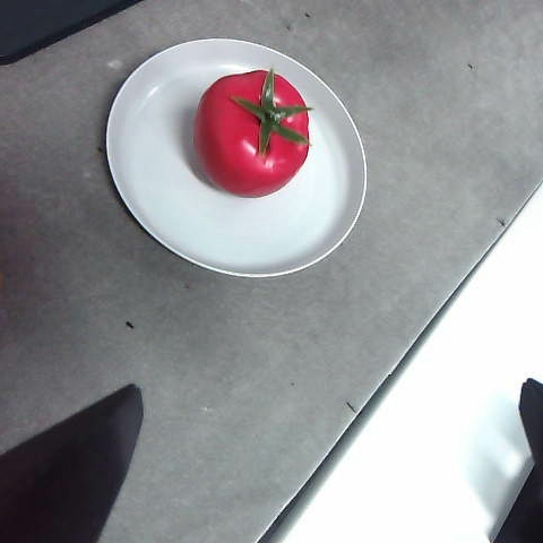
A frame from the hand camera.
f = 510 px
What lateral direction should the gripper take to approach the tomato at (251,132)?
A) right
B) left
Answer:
B
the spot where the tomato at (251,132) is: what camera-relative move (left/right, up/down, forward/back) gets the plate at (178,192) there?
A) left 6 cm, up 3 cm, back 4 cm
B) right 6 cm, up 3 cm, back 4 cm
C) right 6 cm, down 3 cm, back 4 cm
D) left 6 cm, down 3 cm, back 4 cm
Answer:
B
